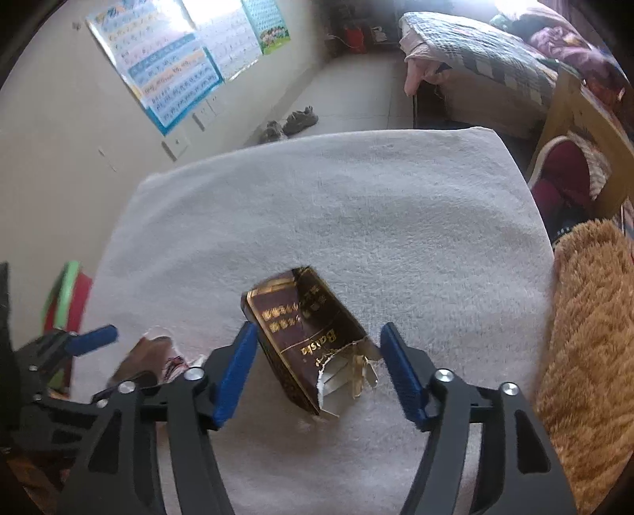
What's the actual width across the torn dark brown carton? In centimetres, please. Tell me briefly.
About 5.0 cm, judging by the image.

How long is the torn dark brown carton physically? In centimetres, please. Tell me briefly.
Roughly 7.2 cm.

